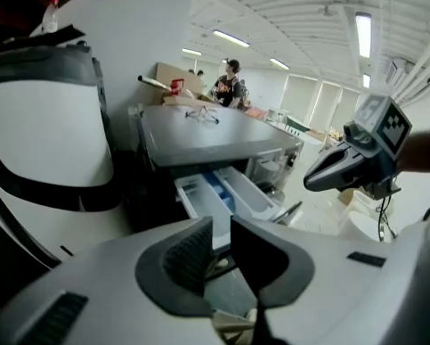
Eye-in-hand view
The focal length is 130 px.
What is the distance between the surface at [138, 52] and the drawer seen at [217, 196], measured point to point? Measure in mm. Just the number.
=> 1629
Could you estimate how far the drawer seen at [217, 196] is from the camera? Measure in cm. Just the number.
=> 26
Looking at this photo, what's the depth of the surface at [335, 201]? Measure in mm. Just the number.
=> 1913
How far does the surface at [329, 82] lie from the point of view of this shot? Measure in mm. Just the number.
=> 3689
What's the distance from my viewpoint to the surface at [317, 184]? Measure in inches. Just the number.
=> 7
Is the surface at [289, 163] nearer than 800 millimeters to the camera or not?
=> yes
